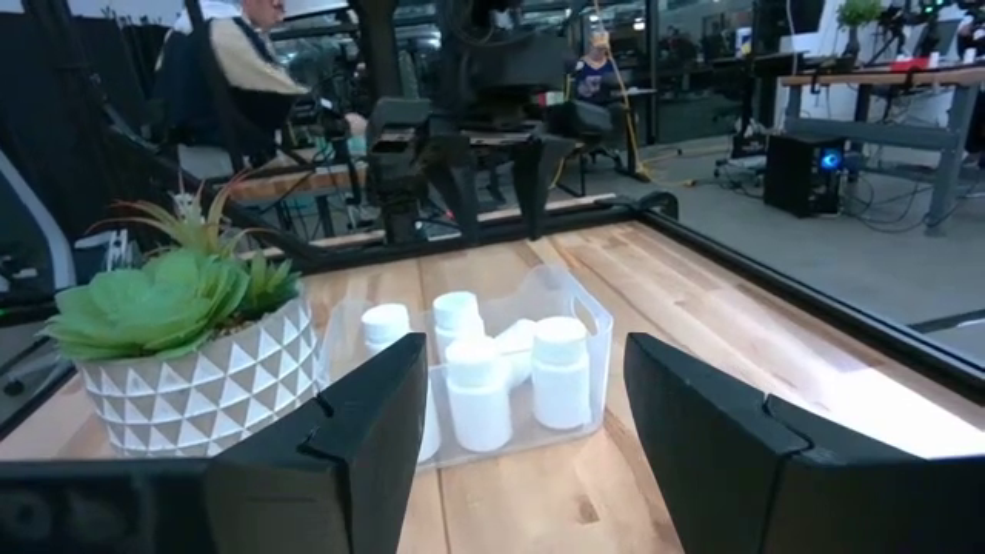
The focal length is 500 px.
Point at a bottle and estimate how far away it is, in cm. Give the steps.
Position in the image: (562, 370)
Opposite edges: (558, 316), (563, 428)
Apparent span = sqrt((563 - 558)**2 + (428 - 316)**2) = 112 px
Actual span ~ 7.5 cm
Distance from the camera = focal length * actual span / apparent span = 500 * 7.5 / 112 = 33.5 cm
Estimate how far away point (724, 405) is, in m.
0.071
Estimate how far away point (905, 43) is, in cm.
305.8
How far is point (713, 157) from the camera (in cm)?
480.8
